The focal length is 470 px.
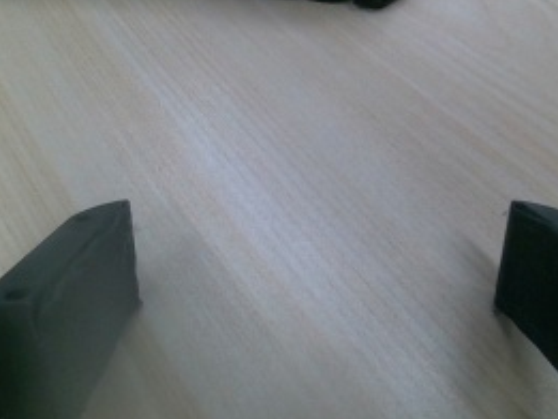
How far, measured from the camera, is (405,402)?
93 millimetres

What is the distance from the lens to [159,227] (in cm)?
11.1

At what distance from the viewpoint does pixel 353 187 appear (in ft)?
0.381

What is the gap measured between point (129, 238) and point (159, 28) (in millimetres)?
83

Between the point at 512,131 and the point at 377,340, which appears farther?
the point at 512,131

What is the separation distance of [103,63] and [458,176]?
0.346 ft

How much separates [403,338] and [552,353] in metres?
0.030

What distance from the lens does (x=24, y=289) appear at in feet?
0.199

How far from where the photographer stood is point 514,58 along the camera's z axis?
0.448 feet

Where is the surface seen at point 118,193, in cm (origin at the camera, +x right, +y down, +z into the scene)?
(-4.0, -0.4, 11.6)

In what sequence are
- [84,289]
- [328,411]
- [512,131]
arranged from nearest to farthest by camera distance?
[84,289] → [328,411] → [512,131]

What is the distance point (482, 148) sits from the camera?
4.78 inches

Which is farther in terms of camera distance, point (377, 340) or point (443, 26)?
point (443, 26)

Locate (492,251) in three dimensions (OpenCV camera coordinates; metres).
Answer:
(0.050, 0.010, 0.108)

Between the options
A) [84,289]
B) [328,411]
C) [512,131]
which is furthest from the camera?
[512,131]

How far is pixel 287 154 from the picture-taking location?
12.1 centimetres

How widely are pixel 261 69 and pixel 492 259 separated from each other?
8.0 centimetres

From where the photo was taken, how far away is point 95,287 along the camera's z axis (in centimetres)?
7.4

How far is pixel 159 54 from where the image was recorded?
13.8cm

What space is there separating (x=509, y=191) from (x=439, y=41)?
5.3 centimetres

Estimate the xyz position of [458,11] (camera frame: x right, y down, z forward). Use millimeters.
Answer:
(57, -63, 146)

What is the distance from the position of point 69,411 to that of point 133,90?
9.1cm

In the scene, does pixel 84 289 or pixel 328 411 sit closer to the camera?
pixel 84 289
